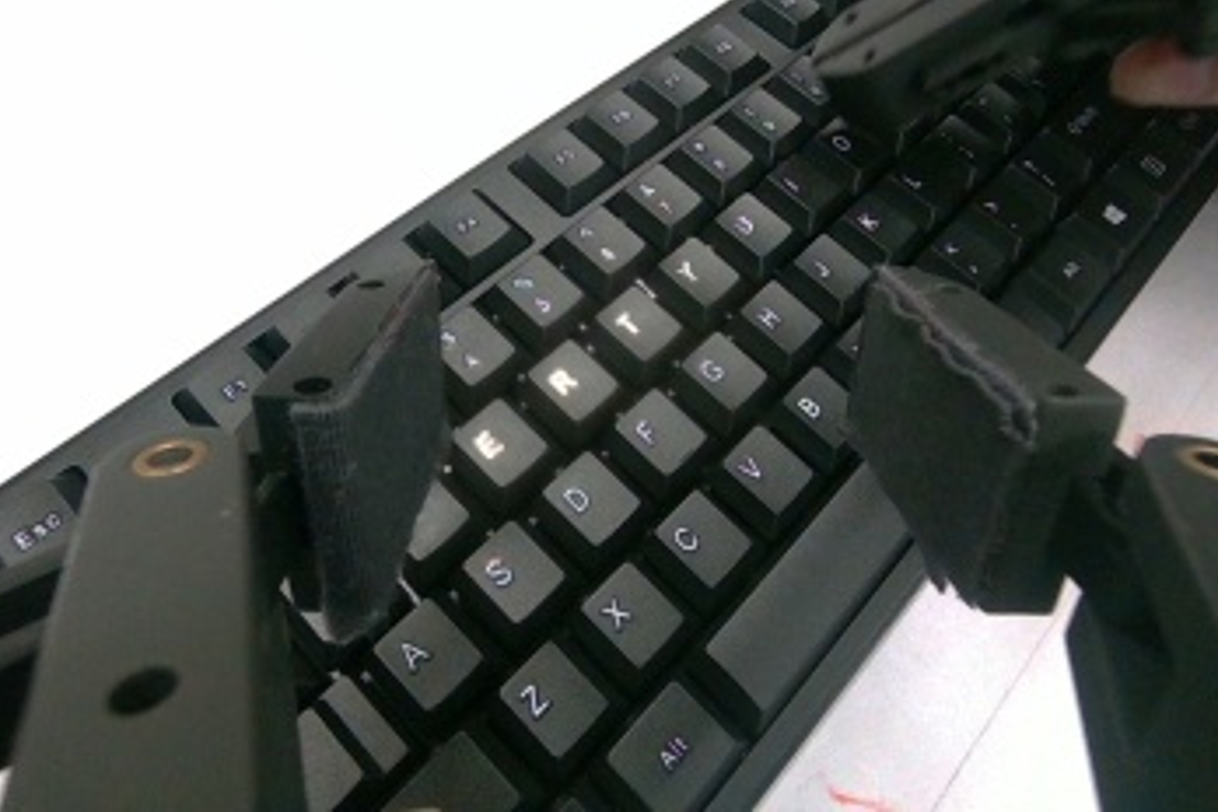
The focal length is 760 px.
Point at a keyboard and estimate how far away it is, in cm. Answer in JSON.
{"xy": [621, 645], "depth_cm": 12.6}
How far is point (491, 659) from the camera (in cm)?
12.4
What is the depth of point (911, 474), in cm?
9.5
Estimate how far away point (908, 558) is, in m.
0.143
